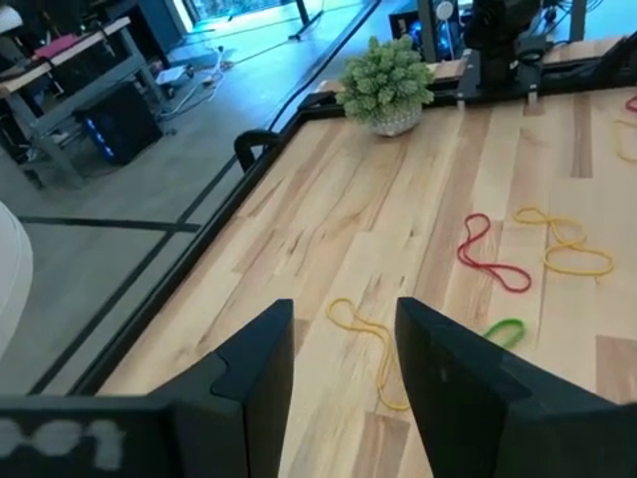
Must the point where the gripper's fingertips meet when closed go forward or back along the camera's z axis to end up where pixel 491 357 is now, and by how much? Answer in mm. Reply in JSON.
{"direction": "back", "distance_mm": 37}

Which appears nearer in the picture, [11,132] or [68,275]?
[68,275]

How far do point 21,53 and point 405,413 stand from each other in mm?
3945

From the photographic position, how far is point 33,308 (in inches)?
89.16

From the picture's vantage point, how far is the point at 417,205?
0.568 meters

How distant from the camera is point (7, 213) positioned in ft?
0.916

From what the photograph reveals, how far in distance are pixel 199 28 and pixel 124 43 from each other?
84.65 inches

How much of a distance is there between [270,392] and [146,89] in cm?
421.2

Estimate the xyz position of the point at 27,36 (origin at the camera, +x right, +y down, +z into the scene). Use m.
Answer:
(-2.223, -1.545, 3.213)

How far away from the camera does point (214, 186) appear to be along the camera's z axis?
8.689ft

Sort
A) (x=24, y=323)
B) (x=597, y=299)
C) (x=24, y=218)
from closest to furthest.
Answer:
(x=597, y=299)
(x=24, y=323)
(x=24, y=218)

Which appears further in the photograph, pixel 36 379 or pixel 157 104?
pixel 157 104

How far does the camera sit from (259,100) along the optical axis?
139.91 inches

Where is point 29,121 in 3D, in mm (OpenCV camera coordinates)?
(-2155, -878, 3144)

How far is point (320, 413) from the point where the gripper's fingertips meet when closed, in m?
0.311

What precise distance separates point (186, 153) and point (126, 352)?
113.54 inches

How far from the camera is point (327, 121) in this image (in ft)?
2.769

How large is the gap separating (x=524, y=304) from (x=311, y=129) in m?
0.548

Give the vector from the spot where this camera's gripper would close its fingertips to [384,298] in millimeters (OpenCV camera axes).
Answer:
(63, 44, 358)

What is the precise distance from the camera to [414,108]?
26.53 inches

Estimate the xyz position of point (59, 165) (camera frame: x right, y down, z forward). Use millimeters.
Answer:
(-2040, -580, 3318)

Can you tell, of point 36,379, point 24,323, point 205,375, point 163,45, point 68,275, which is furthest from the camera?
point 163,45

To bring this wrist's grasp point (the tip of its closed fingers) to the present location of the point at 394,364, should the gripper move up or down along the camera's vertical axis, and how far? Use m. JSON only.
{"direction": "down", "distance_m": 0.097}

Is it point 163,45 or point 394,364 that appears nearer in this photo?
point 394,364

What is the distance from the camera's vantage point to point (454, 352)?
75 millimetres

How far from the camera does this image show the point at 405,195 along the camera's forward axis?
23.23 inches

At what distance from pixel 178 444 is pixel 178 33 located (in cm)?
589.2
